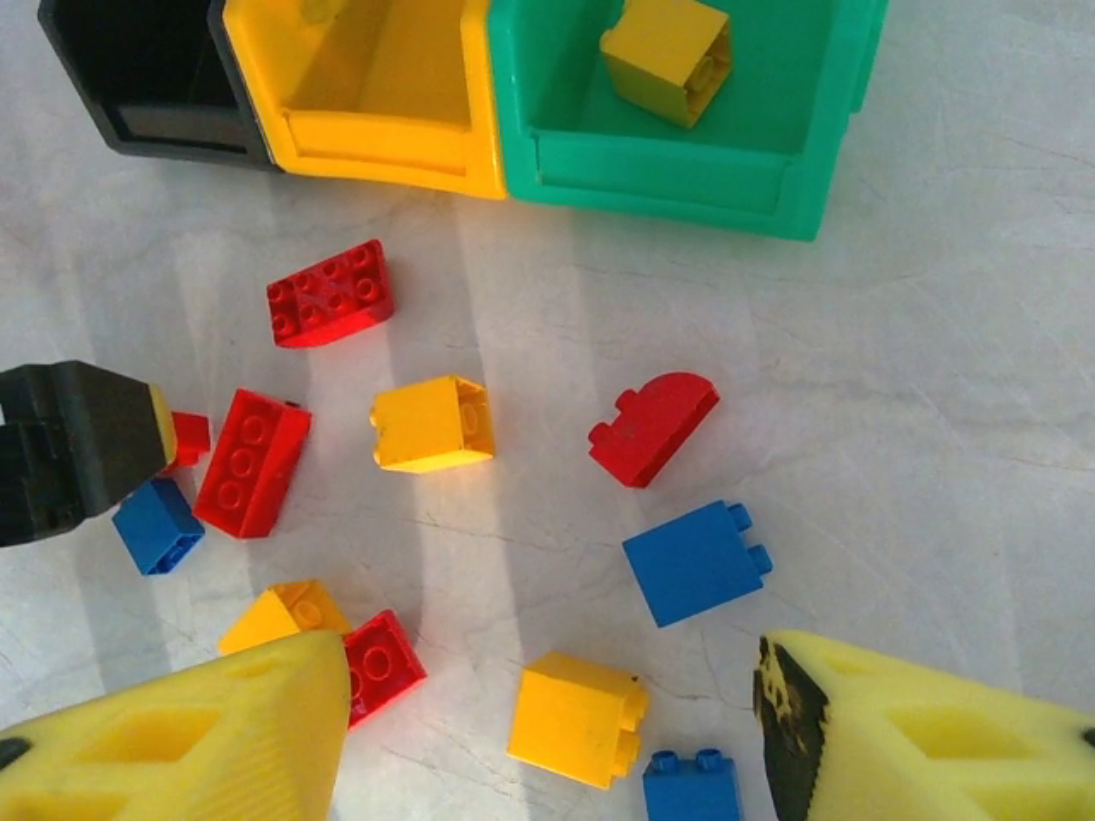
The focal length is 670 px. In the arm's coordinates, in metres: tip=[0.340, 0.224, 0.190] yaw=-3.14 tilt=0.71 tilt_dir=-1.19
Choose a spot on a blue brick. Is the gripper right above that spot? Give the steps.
Blue brick: pixel (693, 565)
Spot straight below the gripper: (678, 592)
Error right in the picture ≈ 0.005 m
Error up in the picture ≈ 0.009 m
Picture right, in the arm's axes = (cos(yaw), sin(yaw)) = (cos(-3.14), sin(-3.14)) = (-1.000, -0.002)
Picture up, in the arm's axes = (-sin(yaw), cos(yaw)) = (0.002, -1.000)
Move = error right · picture right + error up · picture up = 0.005 · (-1.000, -0.002) + 0.009 · (0.002, -1.000) = (-0.005, -0.009) m
Target = tip + move = (0.340, 0.224) + (-0.005, -0.009) = (0.335, 0.215) m
Distance to move = √((-0.005)² + (-0.009)²) = 0.010 m
Lined up (within 0.02 m)? 0.010 < 0.02, so yes
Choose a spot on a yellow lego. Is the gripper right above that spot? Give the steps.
Yellow lego: pixel (579, 710)
Spot straight below the gripper: (678, 592)
Error right in the picture ≈ -0.037 m
Error up in the picture ≈ -0.041 m
Picture right, in the arm's axes = (cos(yaw), sin(yaw)) = (cos(-3.14), sin(-3.14)) = (-1.000, -0.002)
Picture up, in the arm's axes = (-sin(yaw), cos(yaw)) = (0.002, -1.000)
Move = error right · picture right + error up · picture up = -0.037 · (-1.000, -0.002) + (-0.041) · (0.002, -1.000) = (0.037, 0.041) m
Target = tip + move = (0.340, 0.224) + (0.037, 0.041) = (0.377, 0.265) m
Distance to move = √(0.037² + 0.041²) = 0.055 m
Lined up (within 0.02 m)? 0.055 ≥ 0.02, so no
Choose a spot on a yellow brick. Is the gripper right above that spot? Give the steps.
Yellow brick: pixel (432, 423)
Spot straight below the gripper: (678, 592)
Error right in the picture ≈ -0.095 m
Error up in the picture ≈ 0.064 m
Picture right, in the arm's axes = (cos(yaw), sin(yaw)) = (cos(-3.14), sin(-3.14)) = (-1.000, -0.002)
Picture up, in the arm's axes = (-sin(yaw), cos(yaw)) = (0.002, -1.000)
Move = error right · picture right + error up · picture up = -0.095 · (-1.000, -0.002) + 0.064 · (0.002, -1.000) = (0.095, -0.064) m
Target = tip + move = (0.340, 0.224) + (0.095, -0.064) = (0.435, 0.160) m
Distance to move = √(0.095² + (-0.064)²) = 0.115 m
Lined up (within 0.02 m)? 0.115 ≥ 0.02, so no
